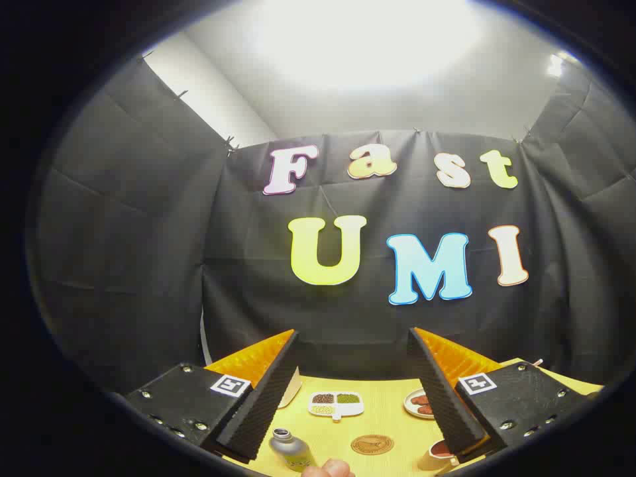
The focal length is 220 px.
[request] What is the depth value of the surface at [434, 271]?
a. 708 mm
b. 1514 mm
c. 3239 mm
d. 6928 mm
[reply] a.
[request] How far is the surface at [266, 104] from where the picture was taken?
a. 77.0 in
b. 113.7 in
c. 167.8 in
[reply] a.
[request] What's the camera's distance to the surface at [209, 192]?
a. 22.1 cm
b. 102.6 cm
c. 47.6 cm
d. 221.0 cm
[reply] b.
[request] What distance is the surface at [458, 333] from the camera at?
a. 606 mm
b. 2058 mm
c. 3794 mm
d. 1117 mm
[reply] a.
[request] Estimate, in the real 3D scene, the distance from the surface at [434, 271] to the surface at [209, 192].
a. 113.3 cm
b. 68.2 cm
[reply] a.
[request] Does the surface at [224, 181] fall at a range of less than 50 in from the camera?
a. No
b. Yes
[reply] b.
